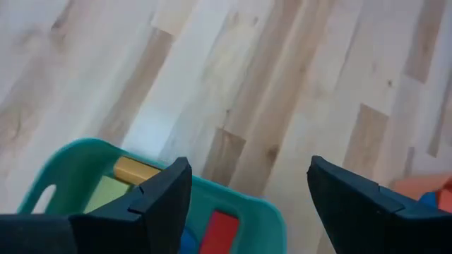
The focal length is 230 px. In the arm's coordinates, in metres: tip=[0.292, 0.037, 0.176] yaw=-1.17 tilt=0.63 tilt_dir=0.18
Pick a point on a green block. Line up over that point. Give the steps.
Green block: at (106, 195)
Where the gripper would land: (215, 182)
Error right in the picture: about -0.114 m
Error up in the picture: about -0.016 m
Picture right, in the arm's axes = (cos(yaw), sin(yaw)) = (cos(-1.17), sin(-1.17)) = (0.390, -0.921)
Picture up, in the arm's axes = (-sin(yaw), cos(yaw)) = (0.921, 0.390)
Move = error right * picture right + error up * picture up = -0.114 * (0.390, -0.921) + (-0.016) * (0.921, 0.390) = (-0.059, 0.099) m
Goal = tip + move = (0.292, 0.037) + (-0.059, 0.099) = (0.233, 0.136) m
Length of the move = sqrt((-0.059)^2 + 0.099^2) = 0.115 m
Lined up to begin with (within 0.02 m)? 0.115 >= 0.02, so no
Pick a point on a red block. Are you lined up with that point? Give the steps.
Red block: at (219, 231)
Where the gripper would land: (215, 182)
Error right in the picture: about 0.005 m
Error up in the picture: about -0.053 m
Picture right, in the arm's axes = (cos(yaw), sin(yaw)) = (cos(-1.17), sin(-1.17)) = (0.390, -0.921)
Picture up, in the arm's axes = (-sin(yaw), cos(yaw)) = (0.921, 0.390)
Move = error right * picture right + error up * picture up = 0.005 * (0.390, -0.921) + (-0.053) * (0.921, 0.390) = (-0.047, -0.025) m
Goal = tip + move = (0.292, 0.037) + (-0.047, -0.025) = (0.245, 0.012) m
Length of the move = sqrt((-0.047)^2 + (-0.025)^2) = 0.053 m
Lined up (within 0.02 m)? 0.053 >= 0.02, so no
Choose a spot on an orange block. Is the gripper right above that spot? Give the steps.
Orange block: at (135, 170)
Where the gripper would land: (215, 182)
Error right in the picture: about -0.083 m
Error up in the picture: about 0.009 m
Picture right, in the arm's axes = (cos(yaw), sin(yaw)) = (cos(-1.17), sin(-1.17)) = (0.390, -0.921)
Picture up, in the arm's axes = (-sin(yaw), cos(yaw)) = (0.921, 0.390)
Move = error right * picture right + error up * picture up = -0.083 * (0.390, -0.921) + 0.009 * (0.921, 0.390) = (-0.024, 0.080) m
Goal = tip + move = (0.292, 0.037) + (-0.024, 0.080) = (0.268, 0.117) m
Length of the move = sqrt((-0.024)^2 + 0.080^2) = 0.084 m
Lined up (within 0.02 m)? 0.084 >= 0.02, so no
